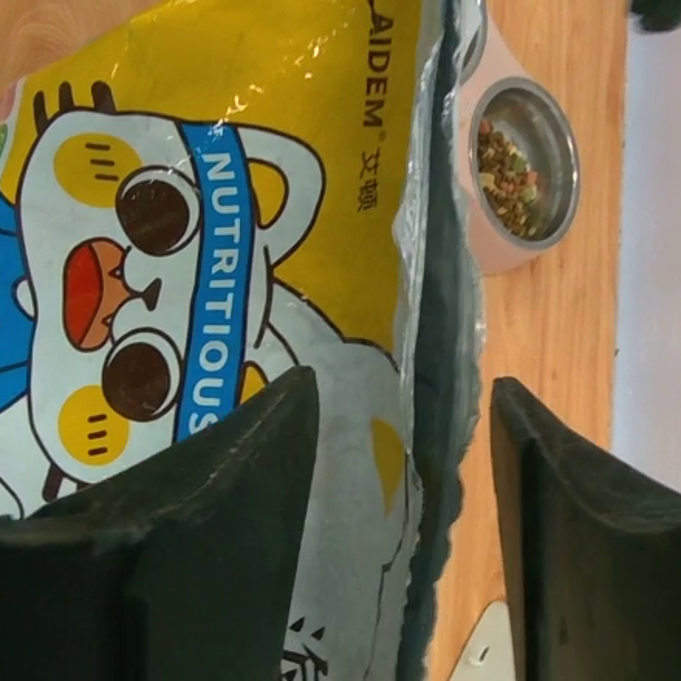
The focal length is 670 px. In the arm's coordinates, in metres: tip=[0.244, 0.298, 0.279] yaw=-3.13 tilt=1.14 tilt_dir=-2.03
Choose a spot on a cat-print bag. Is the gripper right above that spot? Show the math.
Cat-print bag: pixel (181, 254)
Where the gripper would land: (401, 386)
Gap right in the image ≈ -0.019 m
Gap up in the image ≈ 0.036 m
Image right, in the arm's axes = (cos(yaw), sin(yaw)) = (cos(-3.13), sin(-3.13)) = (-1.000, -0.012)
Image up, in the arm's axes = (-sin(yaw), cos(yaw)) = (0.012, -1.000)
Move = gap right × image right + gap up × image up = -0.019 × (-1.000, -0.012) + 0.036 × (0.012, -1.000) = (0.019, -0.036) m
New position = tip + move = (0.244, 0.298) + (0.019, -0.036) = (0.263, 0.262) m
Distance to move = √(0.019² + (-0.036)²) = 0.041 m
Lined up (within 0.02 m)? 0.041 ≥ 0.02, so no
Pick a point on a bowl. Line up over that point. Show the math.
Bowl: pixel (519, 107)
Where the gripper would land: (401, 386)
Gap right in the image ≈ 0.319 m
Gap up in the image ≈ 0.204 m
Image right, in the arm's axes = (cos(yaw), sin(yaw)) = (cos(-3.13), sin(-3.13)) = (-1.000, -0.012)
Image up, in the arm's axes = (-sin(yaw), cos(yaw)) = (0.012, -1.000)
Move = gap right × image right + gap up × image up = 0.319 × (-1.000, -0.012) + 0.204 × (0.012, -1.000) = (-0.317, -0.208) m
New position = tip + move = (0.244, 0.298) + (-0.317, -0.208) = (-0.073, 0.090) m
Distance to move = √((-0.317)² + (-0.208)²) = 0.379 m
Lined up before the move (within 0.02 m)? 0.379 ≥ 0.02, so no
